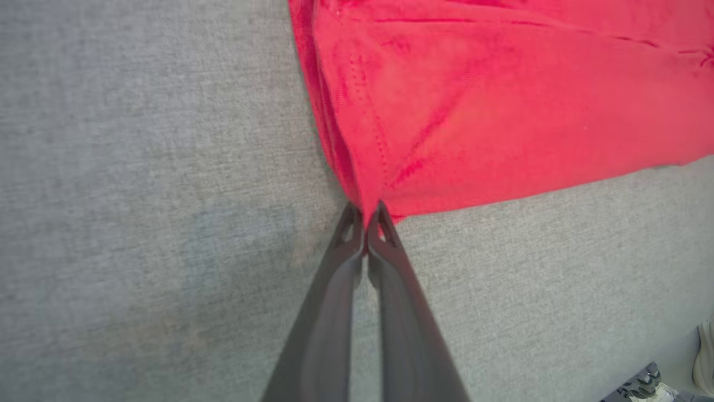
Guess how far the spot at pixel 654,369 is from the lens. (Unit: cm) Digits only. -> 16.6
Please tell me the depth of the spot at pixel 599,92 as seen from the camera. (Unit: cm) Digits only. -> 14.1
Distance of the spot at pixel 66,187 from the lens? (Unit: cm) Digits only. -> 8.0
